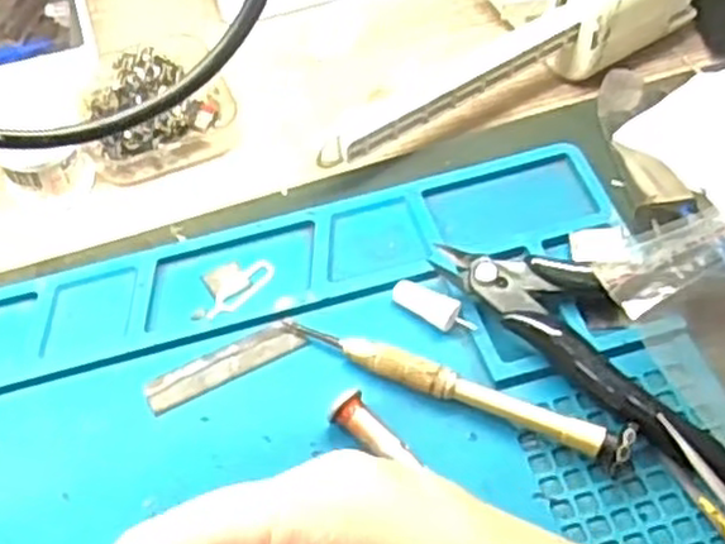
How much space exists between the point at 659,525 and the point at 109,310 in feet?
0.630

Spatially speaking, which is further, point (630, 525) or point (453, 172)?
point (453, 172)

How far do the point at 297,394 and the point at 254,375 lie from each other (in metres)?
0.016

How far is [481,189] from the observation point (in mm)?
340

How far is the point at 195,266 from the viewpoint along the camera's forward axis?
31.7 centimetres

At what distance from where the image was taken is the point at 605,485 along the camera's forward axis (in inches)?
10.87

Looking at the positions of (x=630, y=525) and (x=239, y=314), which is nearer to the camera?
(x=630, y=525)

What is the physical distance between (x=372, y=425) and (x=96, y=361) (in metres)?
0.099

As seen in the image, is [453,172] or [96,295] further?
[453,172]

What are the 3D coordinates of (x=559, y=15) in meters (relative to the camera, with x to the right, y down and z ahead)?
(0.076, -0.099, 0.360)

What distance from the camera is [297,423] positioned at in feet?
0.933

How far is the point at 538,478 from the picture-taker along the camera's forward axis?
0.908 ft

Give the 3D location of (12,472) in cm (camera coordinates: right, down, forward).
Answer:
(-11.2, 6.4, 27.2)

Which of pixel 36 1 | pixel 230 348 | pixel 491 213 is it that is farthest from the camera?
pixel 36 1

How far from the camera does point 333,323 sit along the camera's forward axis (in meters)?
0.308

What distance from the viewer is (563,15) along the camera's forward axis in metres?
0.358

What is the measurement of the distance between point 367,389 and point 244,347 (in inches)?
1.76

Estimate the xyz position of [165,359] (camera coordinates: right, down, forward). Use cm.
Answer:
(-6.8, 3.0, 29.6)

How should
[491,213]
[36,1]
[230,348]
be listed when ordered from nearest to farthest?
[230,348]
[491,213]
[36,1]

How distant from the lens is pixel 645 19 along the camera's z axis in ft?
1.186

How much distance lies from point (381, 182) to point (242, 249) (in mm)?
60

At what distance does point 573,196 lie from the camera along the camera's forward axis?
13.32 inches
